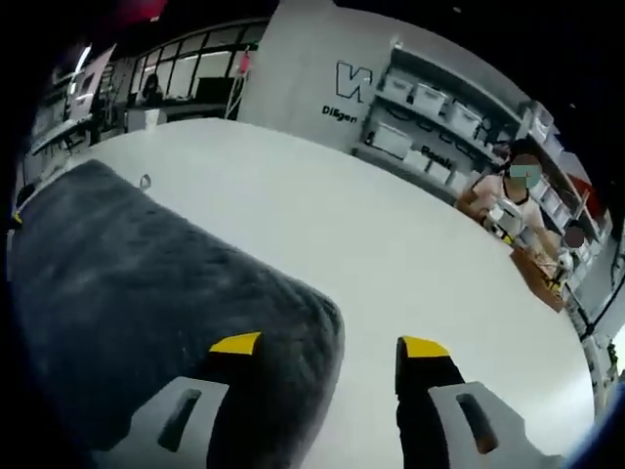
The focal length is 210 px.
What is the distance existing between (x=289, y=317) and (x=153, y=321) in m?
0.121

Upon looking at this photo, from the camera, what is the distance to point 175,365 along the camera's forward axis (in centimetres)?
10.0

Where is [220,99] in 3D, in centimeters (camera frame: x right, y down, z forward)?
(-159.8, -224.5, 234.9)

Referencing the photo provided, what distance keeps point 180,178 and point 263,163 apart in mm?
208

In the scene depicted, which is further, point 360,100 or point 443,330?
point 360,100

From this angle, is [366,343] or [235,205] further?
[235,205]

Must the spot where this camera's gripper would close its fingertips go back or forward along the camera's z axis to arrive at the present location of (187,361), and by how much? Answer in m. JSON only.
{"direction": "back", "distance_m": 0.020}

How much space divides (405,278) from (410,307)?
0.167 ft

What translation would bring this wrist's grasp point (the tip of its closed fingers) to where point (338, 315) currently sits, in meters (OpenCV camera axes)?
(0.004, 0.013, 0.060)

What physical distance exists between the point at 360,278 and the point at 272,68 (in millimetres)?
2933

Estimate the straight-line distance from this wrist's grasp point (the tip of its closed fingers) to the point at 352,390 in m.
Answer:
0.064

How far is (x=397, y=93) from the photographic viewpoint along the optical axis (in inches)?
59.44

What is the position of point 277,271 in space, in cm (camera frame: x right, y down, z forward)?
(-4.7, 2.9, 21.0)

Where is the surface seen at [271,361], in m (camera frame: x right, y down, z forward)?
(-0.038, 0.088, 0.134)

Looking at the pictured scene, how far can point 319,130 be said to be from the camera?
91.65 inches

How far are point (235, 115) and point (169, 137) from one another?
242.8 centimetres

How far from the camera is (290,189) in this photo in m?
0.380

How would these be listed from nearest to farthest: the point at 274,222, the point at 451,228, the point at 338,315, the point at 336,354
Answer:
1. the point at 336,354
2. the point at 338,315
3. the point at 274,222
4. the point at 451,228

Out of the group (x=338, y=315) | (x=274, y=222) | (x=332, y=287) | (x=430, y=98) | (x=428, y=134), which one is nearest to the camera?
(x=338, y=315)

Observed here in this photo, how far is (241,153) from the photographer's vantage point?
474 mm

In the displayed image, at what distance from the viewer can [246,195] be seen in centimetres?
31.3

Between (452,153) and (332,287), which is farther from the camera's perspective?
(452,153)

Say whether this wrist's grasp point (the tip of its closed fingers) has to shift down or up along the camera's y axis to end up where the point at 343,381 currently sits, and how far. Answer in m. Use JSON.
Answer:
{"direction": "down", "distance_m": 0.056}

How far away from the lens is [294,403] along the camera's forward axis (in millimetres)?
112

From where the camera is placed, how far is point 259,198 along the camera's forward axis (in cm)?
31.6

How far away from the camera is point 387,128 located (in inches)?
69.75

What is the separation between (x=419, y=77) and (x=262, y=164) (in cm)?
240.1
